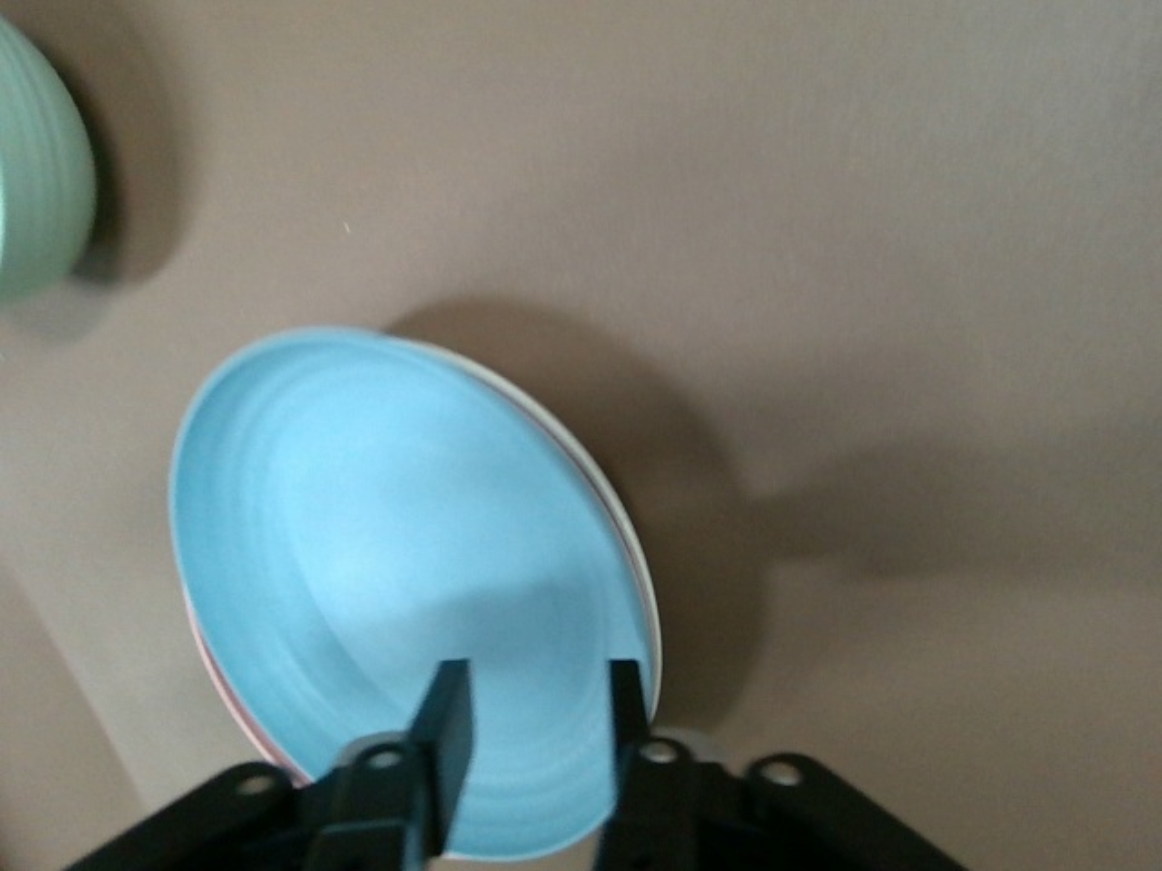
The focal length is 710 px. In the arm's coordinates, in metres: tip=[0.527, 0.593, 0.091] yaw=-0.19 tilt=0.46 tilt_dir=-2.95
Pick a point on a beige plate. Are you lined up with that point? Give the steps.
Beige plate: pixel (643, 583)
Going straight down, the gripper lands at: (644, 565)
Error right in the image ≈ 0.011 m
Error up in the image ≈ 0.012 m (measured parallel to the ground, though from here the point appears below the landing spot)
Image right, in the arm's axes = (cos(yaw), sin(yaw)) = (cos(-0.19), sin(-0.19)) = (0.982, -0.189)
Image up, in the arm's axes = (-sin(yaw), cos(yaw)) = (0.189, 0.982)
Move = error right * image right + error up * image up = 0.011 * (0.982, -0.189) + 0.012 * (0.189, 0.982) = (0.013, 0.010) m
Goal = tip + move = (0.527, 0.593) + (0.013, 0.010) = (0.540, 0.603) m
Length of the move = sqrt(0.013^2 + 0.010^2) = 0.016 m
Lined up (within 0.02 m)? 0.016 < 0.02, so yes
